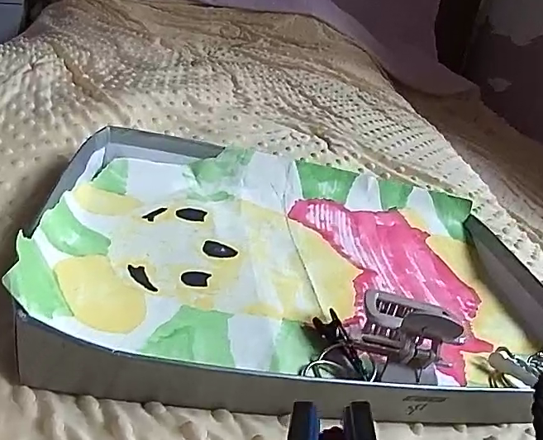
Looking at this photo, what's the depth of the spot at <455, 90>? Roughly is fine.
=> 148 cm
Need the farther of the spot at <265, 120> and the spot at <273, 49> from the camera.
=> the spot at <273, 49>
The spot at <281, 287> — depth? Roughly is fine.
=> 31 cm
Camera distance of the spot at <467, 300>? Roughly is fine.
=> 37 cm
